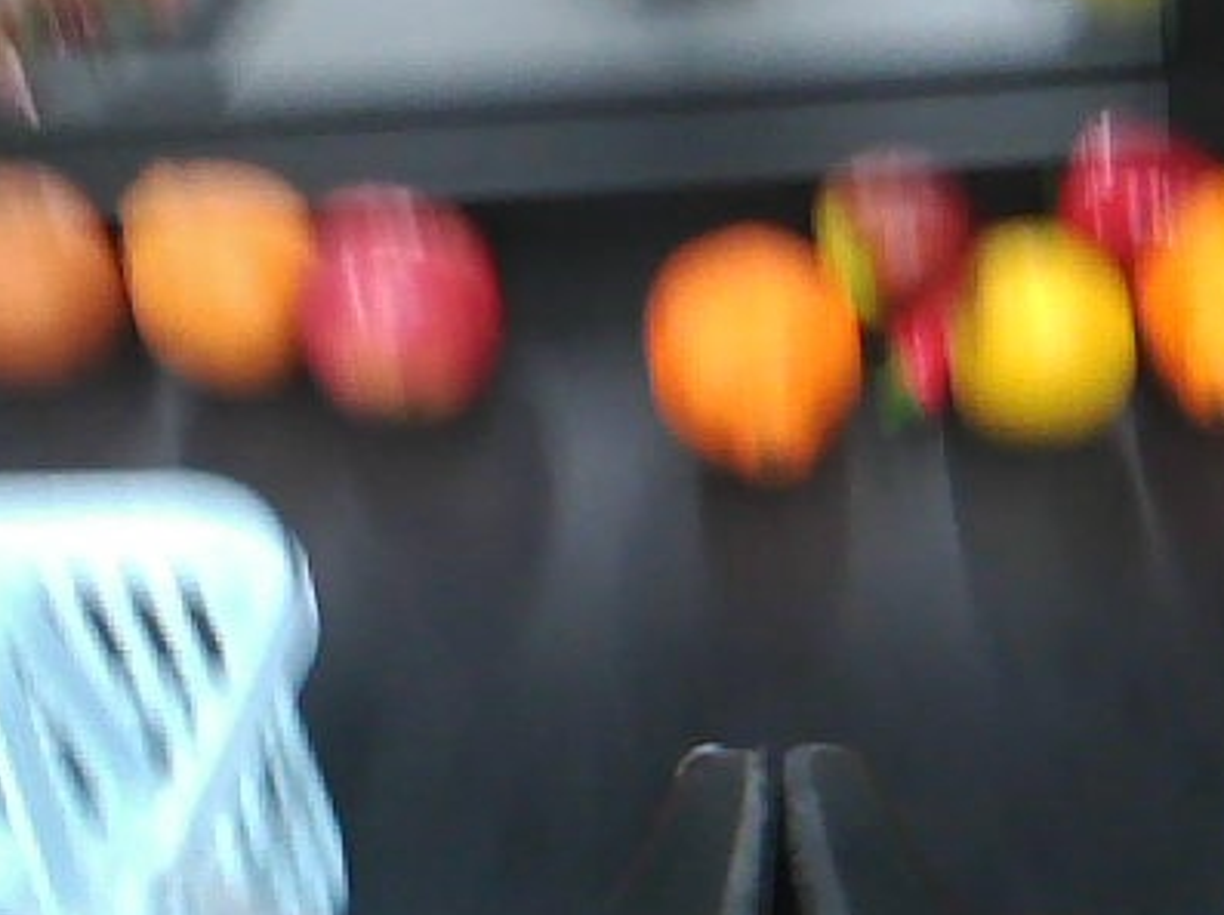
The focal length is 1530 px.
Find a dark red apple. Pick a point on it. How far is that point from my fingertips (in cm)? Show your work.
Where the fingertips would meet: at (789, 866), depth: about 12.0 cm
Dark red apple: at (402, 297), depth: about 68.7 cm
Forward = object depth - fingertip depth = 68.7 - 12.0 = 56.7 cm
Right of the fingertips: about -17.3 cm
Down from the fingertips: about -11.4 cm
Distance = sqrt(forward^2 + right^2 + down^2) = sqrt(56.7^2 + (-17.3)^2 + (-11.4)^2) = 60.4 cm
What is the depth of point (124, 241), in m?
0.811
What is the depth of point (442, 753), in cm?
57.0
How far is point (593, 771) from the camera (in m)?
0.555
